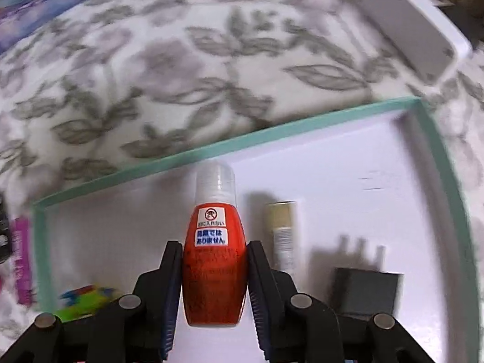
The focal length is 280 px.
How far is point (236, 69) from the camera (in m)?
0.206
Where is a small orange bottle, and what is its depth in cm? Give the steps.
Location: (212, 274)
Endpoints: (184, 244), (246, 244)
Size in the image = 246 - 184 = 62 px
Physical size ~ 2.5 cm
Depth = focal length * physical size / size in the image = 280 * 2.5 / 62 = 11.3 cm
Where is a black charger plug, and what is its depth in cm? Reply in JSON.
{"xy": [365, 290], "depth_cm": 12.4}
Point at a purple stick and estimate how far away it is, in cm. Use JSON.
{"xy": [23, 261], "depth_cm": 19.9}
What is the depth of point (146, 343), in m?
0.066
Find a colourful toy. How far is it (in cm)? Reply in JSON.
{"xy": [85, 299], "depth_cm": 15.2}
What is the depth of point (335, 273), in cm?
15.1
